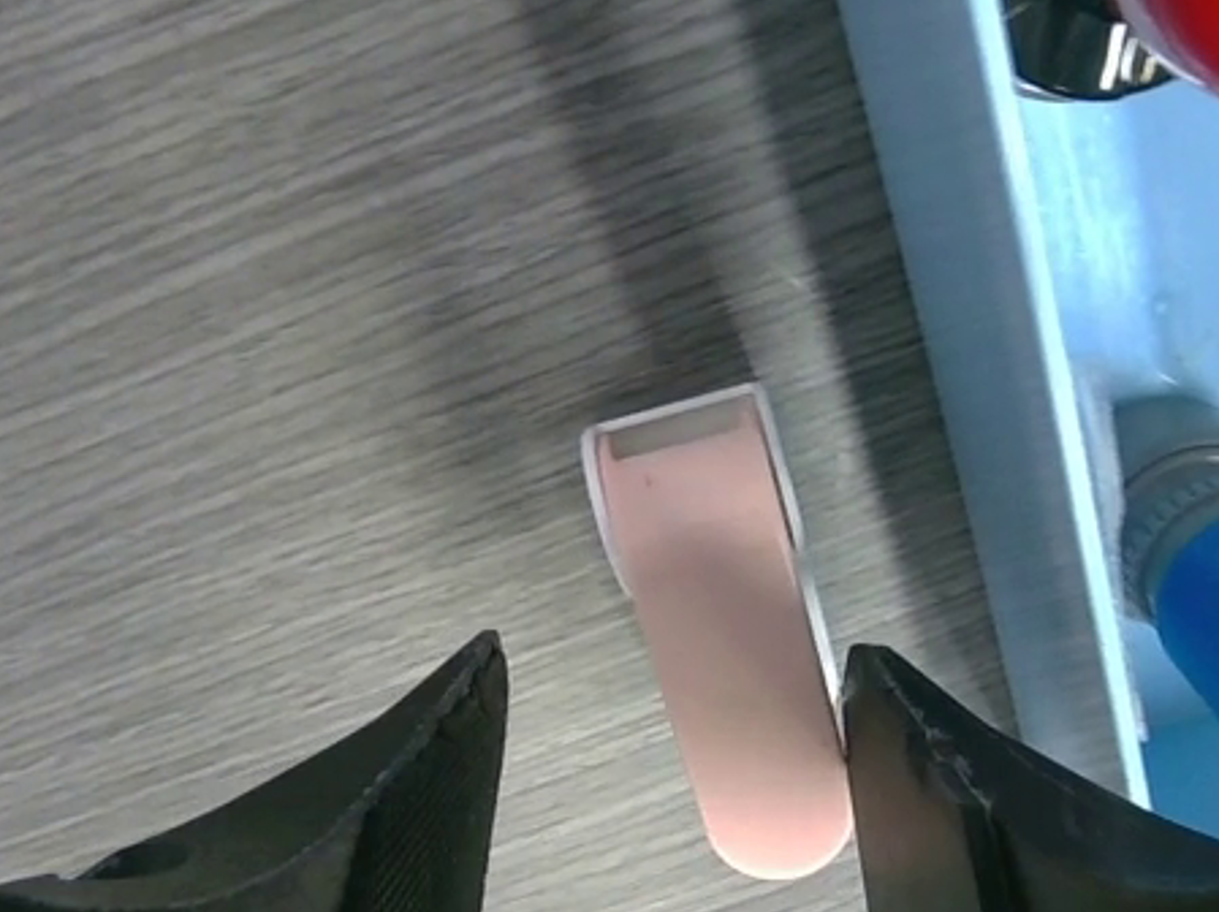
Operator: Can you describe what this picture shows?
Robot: A pink, round-ended object with a pale edge lies on a grey wood-grain surface between two dark gripper fingers, beside a light blue tray or box holding red and blue items.
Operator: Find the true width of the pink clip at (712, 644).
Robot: 2.3 cm.
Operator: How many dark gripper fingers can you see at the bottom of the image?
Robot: There are two dark gripper fingers in view.
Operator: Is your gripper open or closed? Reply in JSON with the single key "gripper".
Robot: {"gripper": "open"}
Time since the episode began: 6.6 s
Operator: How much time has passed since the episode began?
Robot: 6.6 seconds
